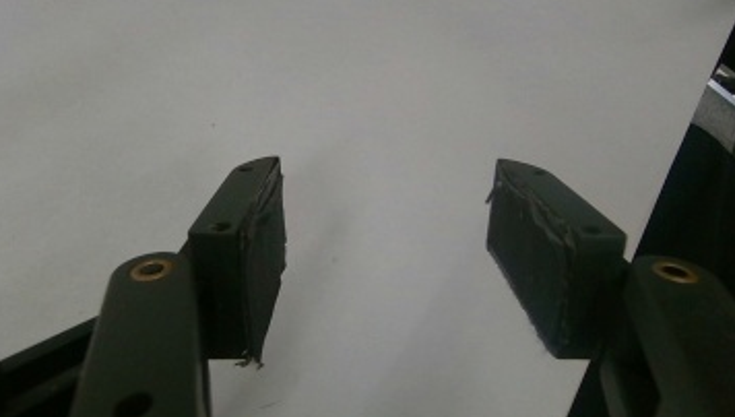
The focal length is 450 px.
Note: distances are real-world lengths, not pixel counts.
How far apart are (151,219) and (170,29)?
0.261 ft

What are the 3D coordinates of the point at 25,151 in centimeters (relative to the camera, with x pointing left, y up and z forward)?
(11.0, 1.8, 14.1)

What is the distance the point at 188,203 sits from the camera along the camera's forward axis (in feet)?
0.50

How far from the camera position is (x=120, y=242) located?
140 millimetres

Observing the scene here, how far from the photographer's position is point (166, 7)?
176 millimetres

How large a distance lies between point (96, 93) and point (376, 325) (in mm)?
128

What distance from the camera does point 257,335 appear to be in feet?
0.28

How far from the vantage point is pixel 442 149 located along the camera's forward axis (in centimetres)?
19.3

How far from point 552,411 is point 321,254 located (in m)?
0.10

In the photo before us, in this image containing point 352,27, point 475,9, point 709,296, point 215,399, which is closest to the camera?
point 709,296

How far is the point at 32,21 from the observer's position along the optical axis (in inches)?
6.19

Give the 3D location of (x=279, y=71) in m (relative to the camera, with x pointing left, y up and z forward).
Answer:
(0.036, 0.056, 0.182)

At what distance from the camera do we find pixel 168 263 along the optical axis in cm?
7.6

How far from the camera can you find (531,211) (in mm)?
94

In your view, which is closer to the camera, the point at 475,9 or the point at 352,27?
the point at 352,27

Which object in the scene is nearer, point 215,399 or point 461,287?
point 215,399

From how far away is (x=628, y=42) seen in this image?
0.27 meters

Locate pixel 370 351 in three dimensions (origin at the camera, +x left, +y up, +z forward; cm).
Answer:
(-0.1, -4.8, 15.2)

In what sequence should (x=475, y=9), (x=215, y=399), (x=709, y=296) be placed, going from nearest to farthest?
(x=709, y=296)
(x=215, y=399)
(x=475, y=9)

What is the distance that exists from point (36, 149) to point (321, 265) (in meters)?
0.10

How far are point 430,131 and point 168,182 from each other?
0.353 feet

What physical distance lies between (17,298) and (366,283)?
10.6cm

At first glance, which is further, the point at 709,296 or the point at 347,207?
the point at 347,207
